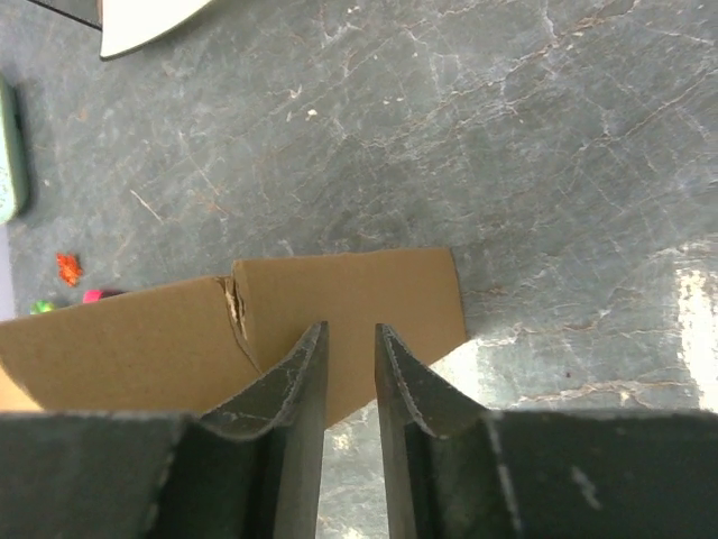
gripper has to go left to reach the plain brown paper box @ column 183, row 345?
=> yes
